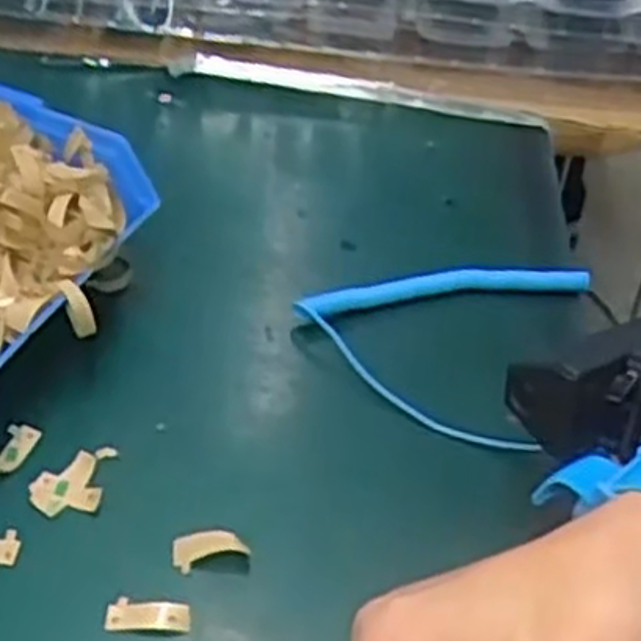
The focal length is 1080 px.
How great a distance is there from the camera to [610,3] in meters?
0.553

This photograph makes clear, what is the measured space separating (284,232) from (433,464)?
0.142 meters

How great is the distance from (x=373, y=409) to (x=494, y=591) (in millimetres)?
137

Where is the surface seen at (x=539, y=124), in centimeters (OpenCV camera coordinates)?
(11.6, -10.4, 56.5)

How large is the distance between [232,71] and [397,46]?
9.0 centimetres

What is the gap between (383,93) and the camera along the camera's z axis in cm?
56.4

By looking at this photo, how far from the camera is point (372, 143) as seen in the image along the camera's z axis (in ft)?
1.833

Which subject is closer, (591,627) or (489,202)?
(591,627)

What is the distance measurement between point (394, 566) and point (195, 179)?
23.4 centimetres

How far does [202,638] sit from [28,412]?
0.109m

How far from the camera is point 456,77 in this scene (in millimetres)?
572

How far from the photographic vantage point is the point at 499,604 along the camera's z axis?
28.2cm

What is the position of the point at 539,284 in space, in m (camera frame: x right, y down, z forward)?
(0.095, -0.016, 0.467)

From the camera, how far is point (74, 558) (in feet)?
1.178

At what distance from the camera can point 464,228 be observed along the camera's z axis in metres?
0.501

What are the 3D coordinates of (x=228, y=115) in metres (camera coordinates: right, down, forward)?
(-0.049, -0.109, 0.563)

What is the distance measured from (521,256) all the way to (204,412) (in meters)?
0.168

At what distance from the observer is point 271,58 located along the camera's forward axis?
1.836 feet

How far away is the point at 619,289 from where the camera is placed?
1.582m

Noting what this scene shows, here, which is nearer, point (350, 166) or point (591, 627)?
point (591, 627)

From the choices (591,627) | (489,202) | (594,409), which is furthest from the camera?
(489,202)

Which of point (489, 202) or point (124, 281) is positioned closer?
point (124, 281)

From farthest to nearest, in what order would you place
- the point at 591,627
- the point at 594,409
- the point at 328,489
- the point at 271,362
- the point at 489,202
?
the point at 489,202 → the point at 271,362 → the point at 328,489 → the point at 594,409 → the point at 591,627
